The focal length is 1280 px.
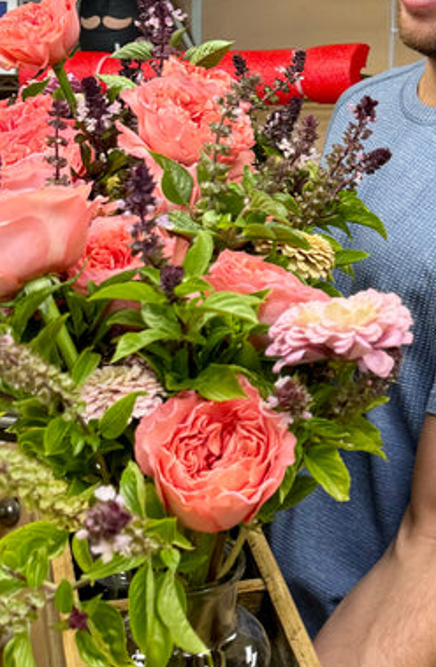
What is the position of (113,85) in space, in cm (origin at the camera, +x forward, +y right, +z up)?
(93, -7, 18)

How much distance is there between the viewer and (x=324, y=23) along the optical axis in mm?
2577

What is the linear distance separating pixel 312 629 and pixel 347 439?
498 millimetres

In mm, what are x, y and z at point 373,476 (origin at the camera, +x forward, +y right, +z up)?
(1181, 145, -132)

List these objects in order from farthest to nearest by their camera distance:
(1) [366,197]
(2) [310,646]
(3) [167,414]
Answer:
(1) [366,197] > (2) [310,646] > (3) [167,414]

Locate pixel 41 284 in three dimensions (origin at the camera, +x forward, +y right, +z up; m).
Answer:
(0.74, -0.10, 0.03)

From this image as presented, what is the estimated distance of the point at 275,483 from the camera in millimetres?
695

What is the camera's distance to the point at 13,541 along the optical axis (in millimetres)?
735

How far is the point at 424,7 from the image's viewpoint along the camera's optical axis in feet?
3.77

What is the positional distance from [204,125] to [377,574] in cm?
42

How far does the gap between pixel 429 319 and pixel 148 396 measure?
0.45 meters

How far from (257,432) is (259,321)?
68 mm

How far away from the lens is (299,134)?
2.90ft

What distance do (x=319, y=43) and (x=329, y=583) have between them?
63.1 inches

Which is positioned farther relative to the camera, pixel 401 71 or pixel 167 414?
pixel 401 71

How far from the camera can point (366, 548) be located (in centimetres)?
120

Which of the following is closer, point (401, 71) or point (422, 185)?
point (422, 185)

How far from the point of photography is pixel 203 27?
2766 mm

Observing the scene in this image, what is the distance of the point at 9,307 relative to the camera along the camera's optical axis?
31.5 inches

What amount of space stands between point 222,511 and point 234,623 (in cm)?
22

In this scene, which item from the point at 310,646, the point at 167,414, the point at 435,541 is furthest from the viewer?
the point at 435,541

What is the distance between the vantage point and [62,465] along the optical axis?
0.76 m

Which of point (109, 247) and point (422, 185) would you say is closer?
point (109, 247)
